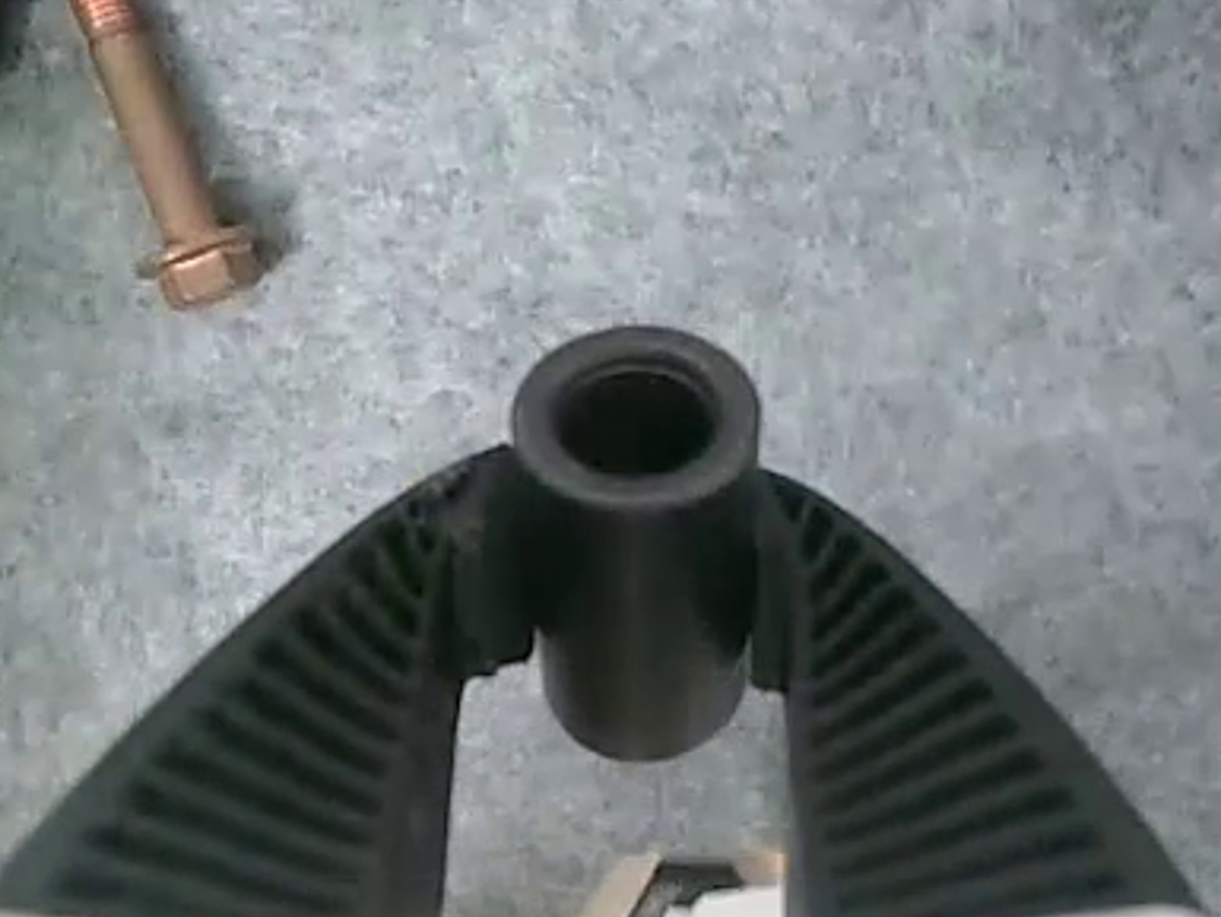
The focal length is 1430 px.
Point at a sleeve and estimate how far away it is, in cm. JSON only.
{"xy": [639, 664], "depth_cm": 12.0}
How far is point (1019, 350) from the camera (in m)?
0.238
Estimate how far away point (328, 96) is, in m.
0.241
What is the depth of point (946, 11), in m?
0.233
